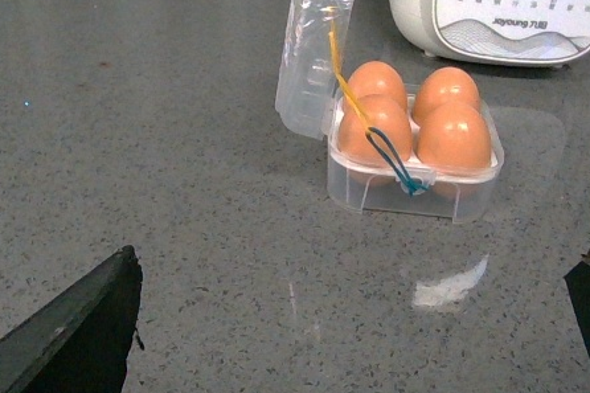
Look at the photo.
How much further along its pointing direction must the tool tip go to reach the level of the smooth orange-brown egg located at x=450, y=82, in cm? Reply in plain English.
The axial distance from the jaws to the smooth orange-brown egg located at x=450, y=82 is 23.1 cm.
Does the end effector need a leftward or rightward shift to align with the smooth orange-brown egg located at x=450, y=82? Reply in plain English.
The lateral correction needed for the smooth orange-brown egg located at x=450, y=82 is to the right.
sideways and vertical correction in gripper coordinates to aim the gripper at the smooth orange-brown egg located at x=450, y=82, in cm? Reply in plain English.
The alignment correction needed for the smooth orange-brown egg located at x=450, y=82 in the end effector's frame is 8.0 cm to the right and 5.6 cm down.
